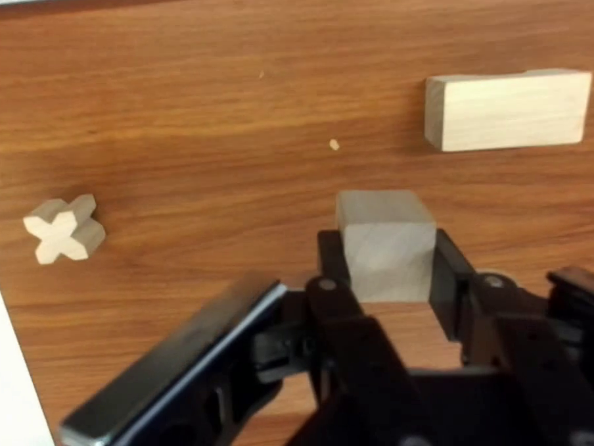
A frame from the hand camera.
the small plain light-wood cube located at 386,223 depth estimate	15.4 cm
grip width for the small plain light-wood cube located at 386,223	2.9 cm
